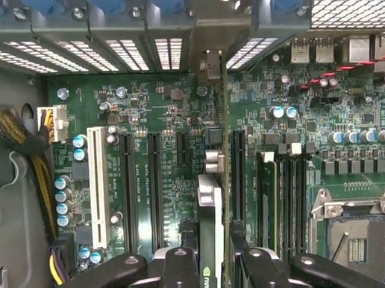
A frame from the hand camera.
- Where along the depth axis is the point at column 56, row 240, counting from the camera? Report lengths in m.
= 0.211
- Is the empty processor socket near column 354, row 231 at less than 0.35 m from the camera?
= yep
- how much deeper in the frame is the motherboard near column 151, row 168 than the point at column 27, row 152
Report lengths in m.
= 0.063
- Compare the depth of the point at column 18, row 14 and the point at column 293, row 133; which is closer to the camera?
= point at column 18, row 14
